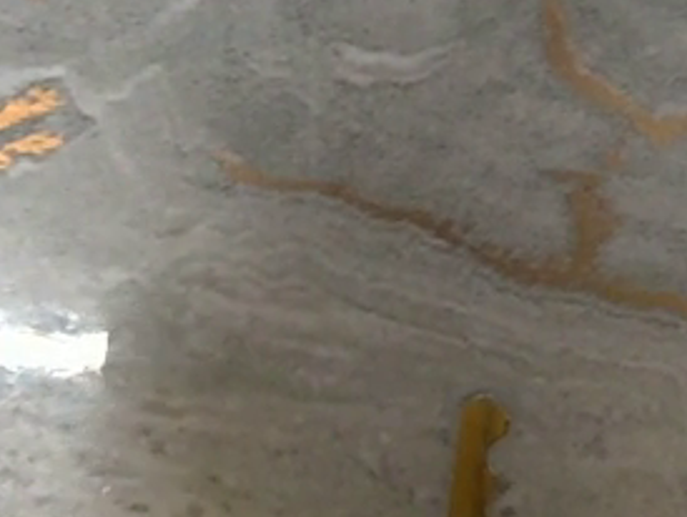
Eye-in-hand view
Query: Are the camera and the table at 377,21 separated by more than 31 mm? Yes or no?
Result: yes
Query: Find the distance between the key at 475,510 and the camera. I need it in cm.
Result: about 8.9 cm
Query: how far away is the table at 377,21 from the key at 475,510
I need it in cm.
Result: about 4.5 cm
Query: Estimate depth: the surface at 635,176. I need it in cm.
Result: about 7.8 cm
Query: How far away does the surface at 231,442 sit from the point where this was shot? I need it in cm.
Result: about 8.9 cm
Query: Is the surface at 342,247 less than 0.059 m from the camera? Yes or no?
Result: no
